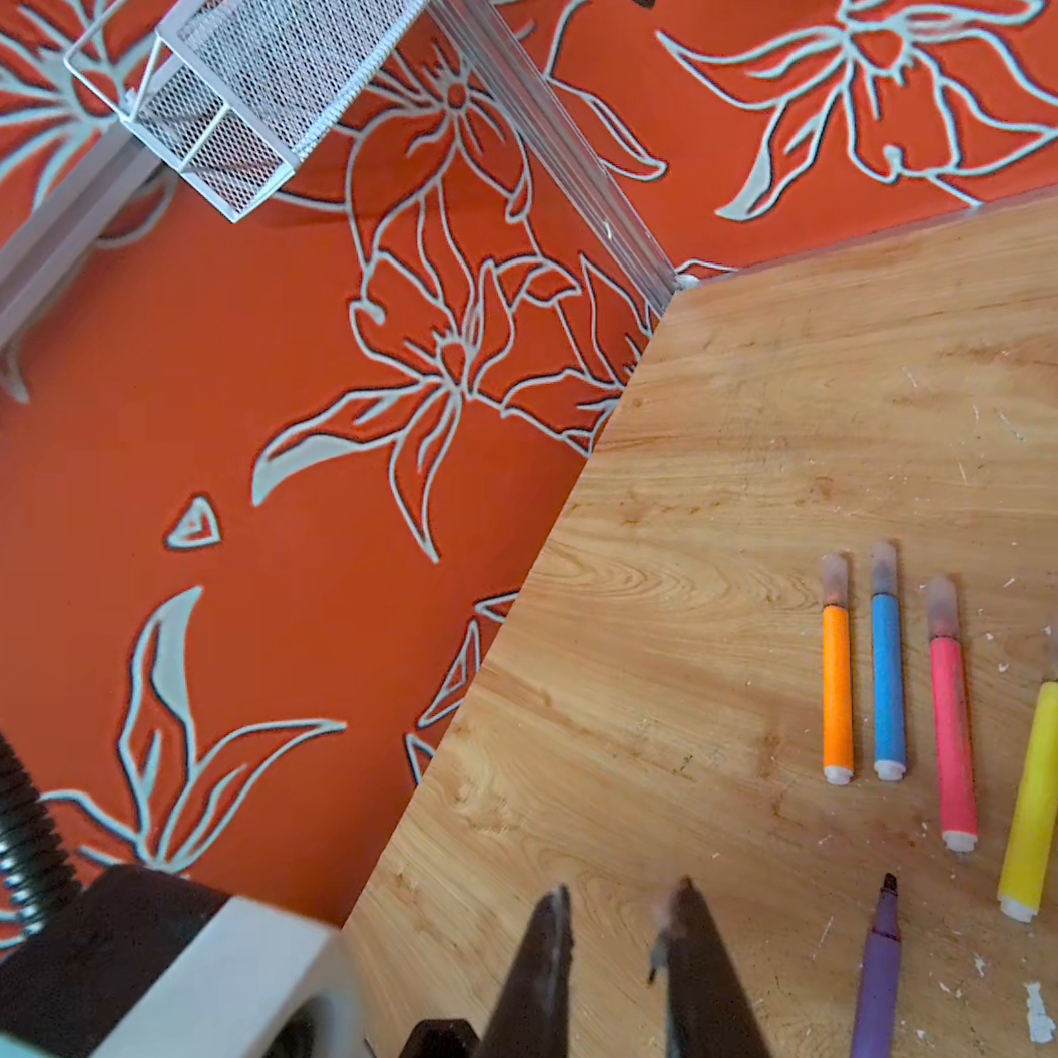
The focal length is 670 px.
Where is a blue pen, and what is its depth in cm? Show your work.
Position in the image: (887, 638)
Opposite edges: (887, 542), (889, 780)
Span in pixels = √((889 - 887)² + (780 - 542)²) = 238 px
Real span ≈ 13.5 cm
Distance from the camera = focal length · real span / span in pixels = 670 · 13.5 / 238 = 38.0 cm
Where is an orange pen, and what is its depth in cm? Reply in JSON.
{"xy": [840, 767], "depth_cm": 36.0}
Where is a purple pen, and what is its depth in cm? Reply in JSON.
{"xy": [867, 1030], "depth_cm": 29.4}
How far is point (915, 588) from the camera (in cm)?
39.9
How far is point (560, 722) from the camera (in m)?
0.530
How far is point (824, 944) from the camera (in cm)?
33.3
